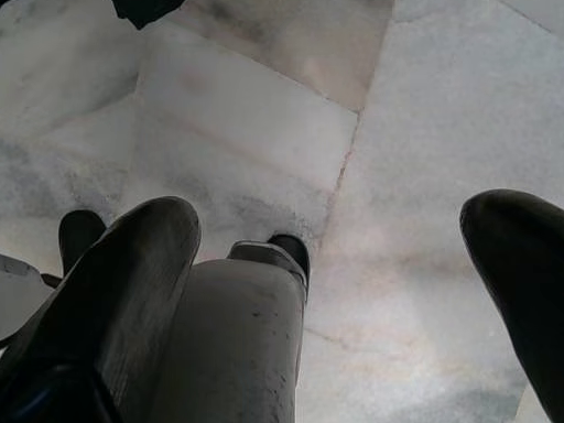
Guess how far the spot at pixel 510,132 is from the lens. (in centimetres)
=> 56
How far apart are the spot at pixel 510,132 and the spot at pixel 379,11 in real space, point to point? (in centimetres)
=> 22
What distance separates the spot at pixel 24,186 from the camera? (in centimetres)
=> 57
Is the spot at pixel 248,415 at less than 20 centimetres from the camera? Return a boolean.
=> True
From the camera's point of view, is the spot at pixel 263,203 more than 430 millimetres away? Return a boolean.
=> True
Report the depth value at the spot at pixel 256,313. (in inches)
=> 6
